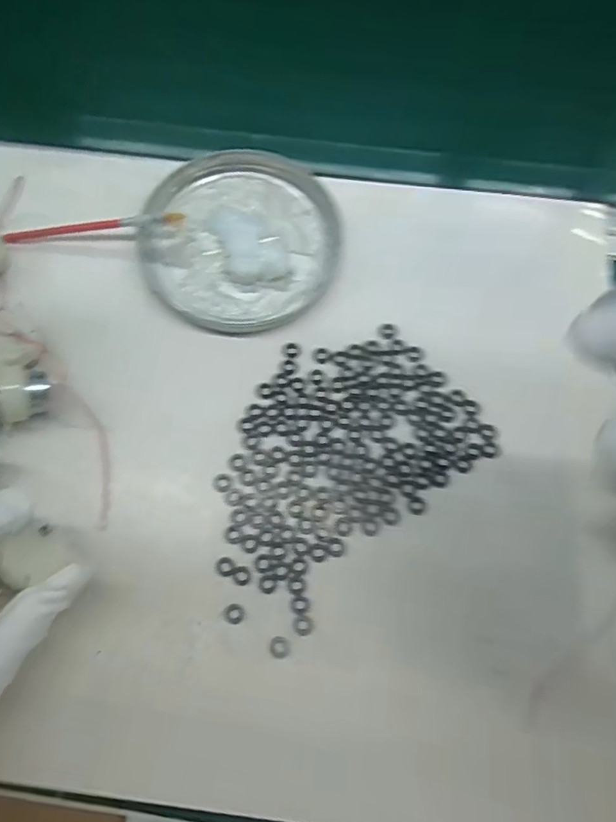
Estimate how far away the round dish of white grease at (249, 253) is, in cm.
33.9
